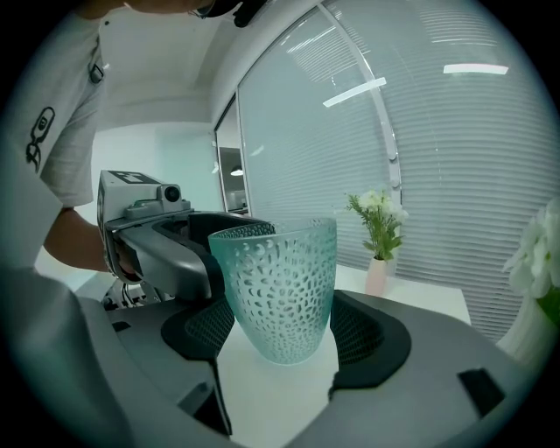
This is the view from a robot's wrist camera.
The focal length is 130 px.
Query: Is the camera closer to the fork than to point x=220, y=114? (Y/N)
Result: No fork visible.
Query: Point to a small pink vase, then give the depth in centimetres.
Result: x=375, y=275, 29.0 cm
